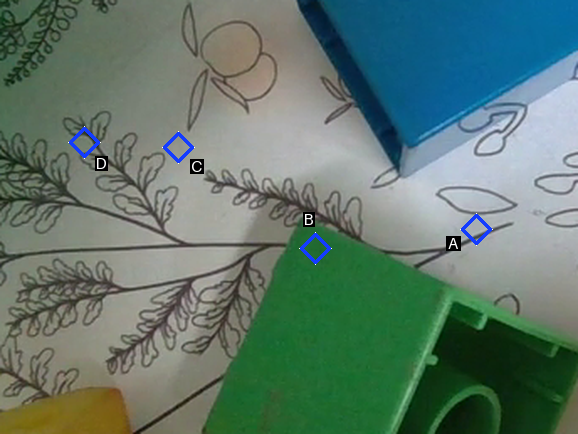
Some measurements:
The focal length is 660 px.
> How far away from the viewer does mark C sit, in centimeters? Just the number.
10.3
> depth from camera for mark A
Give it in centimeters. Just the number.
9.6
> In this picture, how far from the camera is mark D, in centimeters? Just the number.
10.5
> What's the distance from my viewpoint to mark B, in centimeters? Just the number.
8.4
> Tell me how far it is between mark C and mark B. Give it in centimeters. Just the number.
3.1
